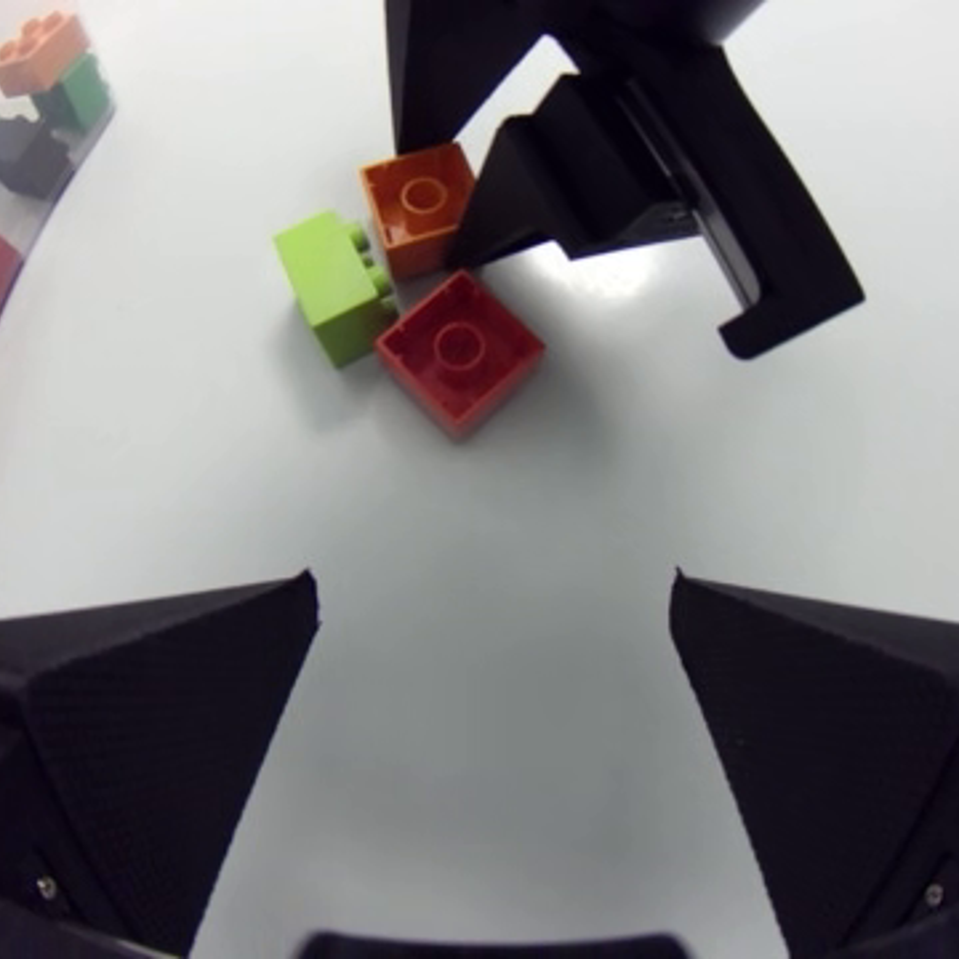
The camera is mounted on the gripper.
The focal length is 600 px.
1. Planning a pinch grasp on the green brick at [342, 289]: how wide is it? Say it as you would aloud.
two centimetres
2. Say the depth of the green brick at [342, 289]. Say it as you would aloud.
fifteen centimetres
